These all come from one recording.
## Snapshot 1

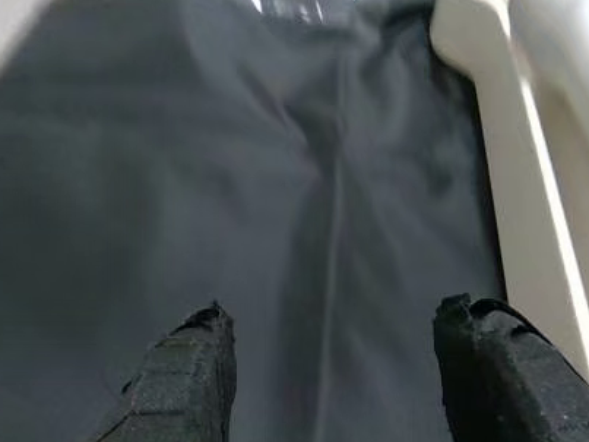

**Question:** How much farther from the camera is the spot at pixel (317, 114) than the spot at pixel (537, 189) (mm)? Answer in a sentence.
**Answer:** Relative to the spot at pixel (537, 189), the spot at pixel (317, 114) is further back by 74 mm.

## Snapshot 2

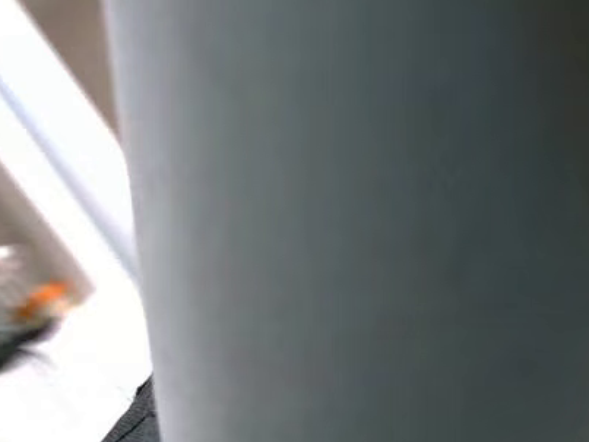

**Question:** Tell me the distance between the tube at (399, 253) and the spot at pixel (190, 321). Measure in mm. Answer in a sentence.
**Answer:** The actual distance between the tube at (399, 253) and the spot at pixel (190, 321) is close to 20 mm.

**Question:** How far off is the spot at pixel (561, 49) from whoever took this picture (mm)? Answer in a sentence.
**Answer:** The spot at pixel (561, 49) has a depth from the camera of 42 mm.

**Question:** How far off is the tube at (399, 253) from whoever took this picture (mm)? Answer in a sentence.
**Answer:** Measured from the camera, the tube at (399, 253) is 44 mm away.

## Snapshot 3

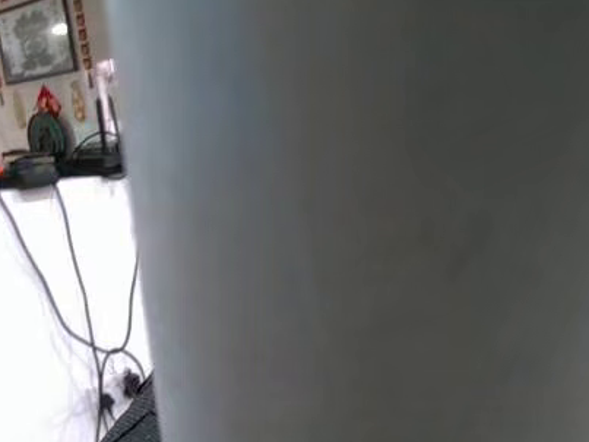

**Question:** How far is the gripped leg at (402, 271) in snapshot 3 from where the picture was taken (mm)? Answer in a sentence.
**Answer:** The depth of the gripped leg at (402, 271) in snapshot 3 is 42 mm.

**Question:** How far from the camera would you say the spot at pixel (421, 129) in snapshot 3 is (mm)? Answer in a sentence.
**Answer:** The estimated depth of the spot at pixel (421, 129) in snapshot 3 from the camera is 40 mm.

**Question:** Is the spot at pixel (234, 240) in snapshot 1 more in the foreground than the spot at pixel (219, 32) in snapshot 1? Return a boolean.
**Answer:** true

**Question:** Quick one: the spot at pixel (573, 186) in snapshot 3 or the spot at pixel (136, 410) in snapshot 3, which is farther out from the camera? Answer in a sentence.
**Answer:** When the spot at pixel (136, 410) in snapshot 3 and the spot at pixel (573, 186) in snapshot 3 are compared by camera distance, the farther is the spot at pixel (136, 410) in snapshot 3.

